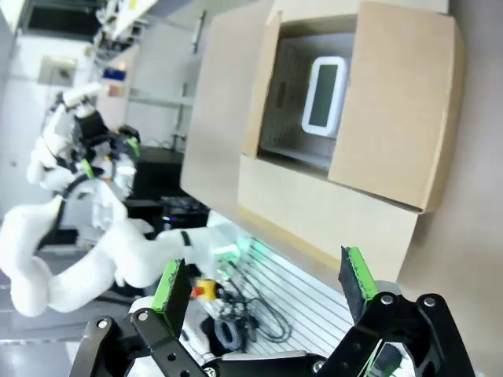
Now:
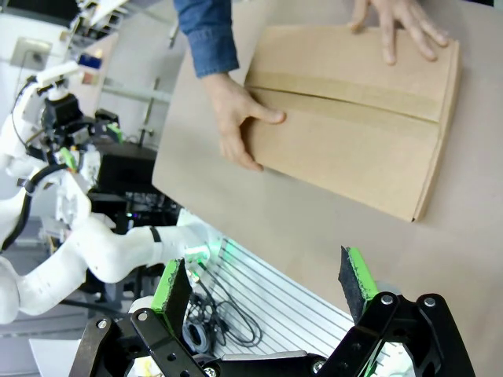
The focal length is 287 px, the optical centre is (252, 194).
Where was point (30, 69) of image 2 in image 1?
[58, 85]
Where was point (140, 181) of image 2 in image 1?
[174, 185]
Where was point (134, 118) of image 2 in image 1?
[165, 124]
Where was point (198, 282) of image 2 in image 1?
[229, 280]
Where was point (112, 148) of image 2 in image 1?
[146, 155]
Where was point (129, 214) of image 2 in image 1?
[165, 218]
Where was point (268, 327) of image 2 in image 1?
[296, 323]
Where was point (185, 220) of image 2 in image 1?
[215, 221]
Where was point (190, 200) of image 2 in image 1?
[217, 202]
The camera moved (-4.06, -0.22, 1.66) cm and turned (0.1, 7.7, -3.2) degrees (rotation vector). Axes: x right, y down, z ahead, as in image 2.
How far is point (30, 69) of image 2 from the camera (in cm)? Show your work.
Same point in image 1: (58, 85)
Lens distortion: too large to triangulate
Depth ≈ 353.3 cm
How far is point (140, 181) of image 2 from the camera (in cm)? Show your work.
Same point in image 1: (174, 185)
Lens distortion: too large to triangulate
Depth ≈ 187.1 cm
